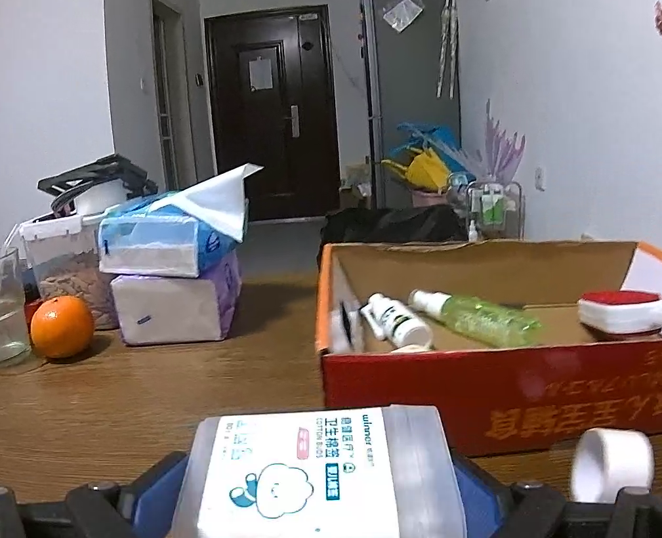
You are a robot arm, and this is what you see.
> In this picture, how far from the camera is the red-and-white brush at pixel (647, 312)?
0.301 m.
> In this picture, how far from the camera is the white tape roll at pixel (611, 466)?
0.179 m.
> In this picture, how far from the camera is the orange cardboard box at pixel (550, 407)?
0.241 m.
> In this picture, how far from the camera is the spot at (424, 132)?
2.655 m.
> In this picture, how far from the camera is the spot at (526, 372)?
0.233 m.
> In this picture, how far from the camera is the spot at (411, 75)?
2.841 m.
